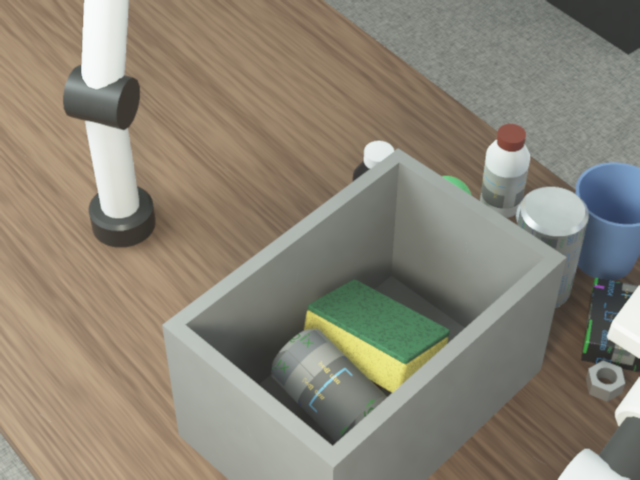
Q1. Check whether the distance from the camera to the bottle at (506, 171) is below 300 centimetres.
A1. Yes

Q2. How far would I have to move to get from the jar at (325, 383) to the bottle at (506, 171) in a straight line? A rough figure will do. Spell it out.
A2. Thirty-six centimetres

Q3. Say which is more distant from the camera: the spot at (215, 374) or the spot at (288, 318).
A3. The spot at (288, 318)

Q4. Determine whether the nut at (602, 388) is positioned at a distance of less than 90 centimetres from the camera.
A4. No

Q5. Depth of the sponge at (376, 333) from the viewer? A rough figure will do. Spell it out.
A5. One hundred eleven centimetres

